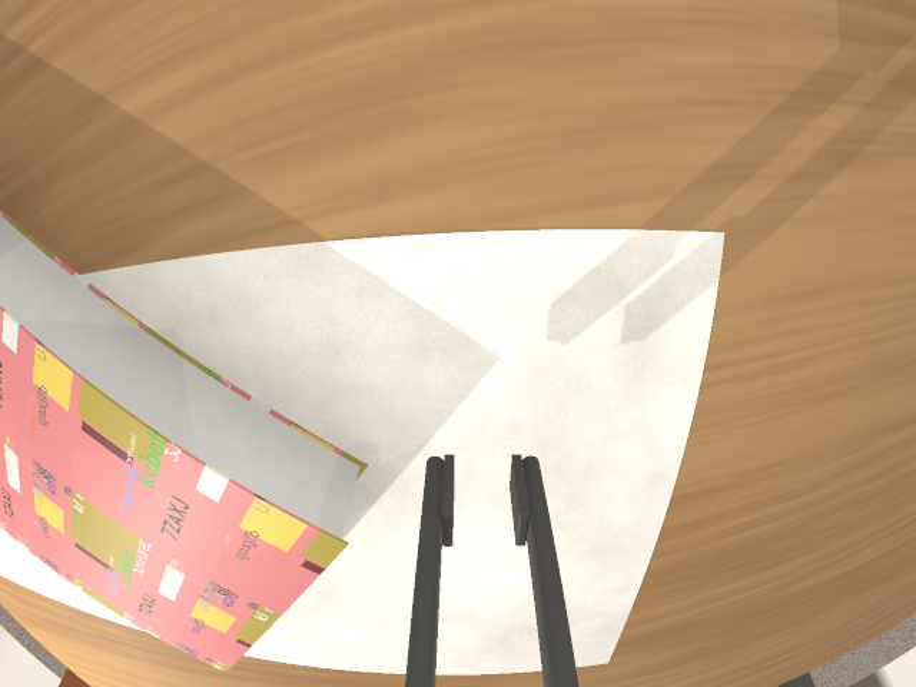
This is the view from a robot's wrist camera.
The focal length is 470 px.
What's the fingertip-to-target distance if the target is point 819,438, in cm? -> 14 cm
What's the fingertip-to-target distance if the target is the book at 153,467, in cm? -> 9 cm
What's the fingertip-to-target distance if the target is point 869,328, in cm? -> 15 cm
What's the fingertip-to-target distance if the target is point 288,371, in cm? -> 6 cm
